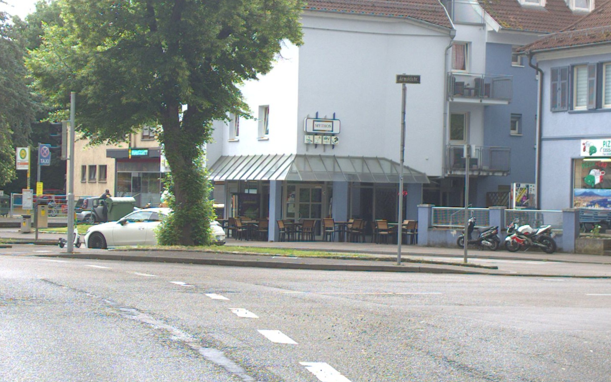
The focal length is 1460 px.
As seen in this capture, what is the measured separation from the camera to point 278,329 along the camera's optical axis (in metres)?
16.4

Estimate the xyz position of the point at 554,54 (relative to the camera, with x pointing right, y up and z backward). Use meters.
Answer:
(9.10, 4.96, -53.59)

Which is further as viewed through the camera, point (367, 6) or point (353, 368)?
point (367, 6)

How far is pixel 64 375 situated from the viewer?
11840mm

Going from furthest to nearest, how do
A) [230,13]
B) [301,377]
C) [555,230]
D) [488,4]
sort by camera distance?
[488,4] > [555,230] > [230,13] > [301,377]

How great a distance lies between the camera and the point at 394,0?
58.2 metres

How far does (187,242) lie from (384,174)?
64.4ft

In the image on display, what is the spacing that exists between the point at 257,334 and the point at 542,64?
46950 mm

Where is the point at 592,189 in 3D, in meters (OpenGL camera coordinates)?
(10.27, 0.04, -52.48)

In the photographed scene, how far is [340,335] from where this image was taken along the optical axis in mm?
15807

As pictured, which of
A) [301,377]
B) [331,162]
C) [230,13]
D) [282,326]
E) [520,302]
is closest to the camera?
[301,377]

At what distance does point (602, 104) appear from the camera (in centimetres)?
5175

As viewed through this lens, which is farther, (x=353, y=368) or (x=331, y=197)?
(x=331, y=197)

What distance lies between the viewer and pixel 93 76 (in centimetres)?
3724

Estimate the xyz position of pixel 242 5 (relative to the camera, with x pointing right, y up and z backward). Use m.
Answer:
(-1.46, 4.27, -33.75)

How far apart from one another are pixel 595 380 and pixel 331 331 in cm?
419

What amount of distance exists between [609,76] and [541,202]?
516 cm

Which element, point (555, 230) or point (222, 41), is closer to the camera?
point (222, 41)

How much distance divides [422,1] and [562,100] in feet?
26.3

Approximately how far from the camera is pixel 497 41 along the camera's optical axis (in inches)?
2365

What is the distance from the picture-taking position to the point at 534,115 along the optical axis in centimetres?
6093

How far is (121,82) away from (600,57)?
70.3 ft

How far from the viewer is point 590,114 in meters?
52.4
